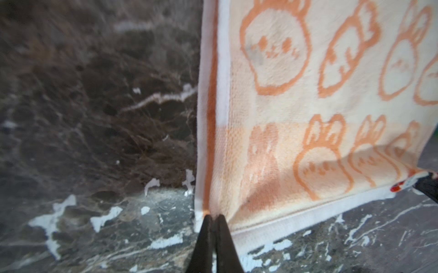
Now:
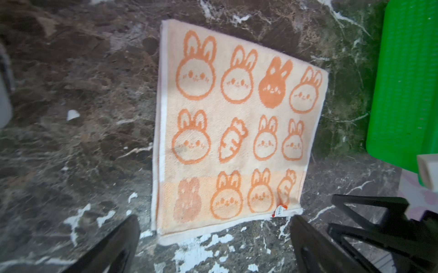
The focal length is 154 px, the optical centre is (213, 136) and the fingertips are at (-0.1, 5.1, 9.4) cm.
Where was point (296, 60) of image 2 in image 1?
out of view
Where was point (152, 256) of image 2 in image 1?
[181, 268]
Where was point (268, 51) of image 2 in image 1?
out of view
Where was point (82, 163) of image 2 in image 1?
[47, 115]
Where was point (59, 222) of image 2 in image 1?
[21, 224]
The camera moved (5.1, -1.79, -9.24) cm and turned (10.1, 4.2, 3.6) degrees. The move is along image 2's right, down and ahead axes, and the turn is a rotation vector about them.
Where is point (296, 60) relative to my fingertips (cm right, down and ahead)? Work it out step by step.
In image 1: out of view, so can't triangulate
Estimated depth ≈ 23.5 cm
Right of the camera ≈ 12.7 cm
Down from the camera ≈ -10.9 cm
Offset = (right, down, depth) - fingertips = (12.7, -10.9, 23.5) - (-0.1, 5.1, 9.4) = (12.8, -16.0, 14.1) cm
Would closing now pinch that exact spot? no
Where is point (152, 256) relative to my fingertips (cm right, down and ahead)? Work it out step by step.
In image 1: (181, 268)
Lens distortion: small
With the camera's turn undone = (181, 268) rotated by (-10.1, -4.2, -3.6) degrees = (172, 330)
Parallax in y = 330 - 256 = 74 px
Pixels from centre = 330 - 136 = 194 px
Depth = (focal length · move down - pixels from centre · move ahead) / parallax = (154 · (-1.79) - 194 · (-9.24)) / 74 = (-275.66 - (-1792.56)) / 74 = 1516.9 / 74 = 20.5 cm
Right of the camera ≈ -8.0 cm
Down from the camera ≈ 15.0 cm
Offset = (right, down, depth) - fingertips = (-8.0, 15.0, 20.5) - (-0.1, 5.1, 9.4) = (-7.9, 9.9, 11.1) cm
Would closing now pinch that exact spot? no
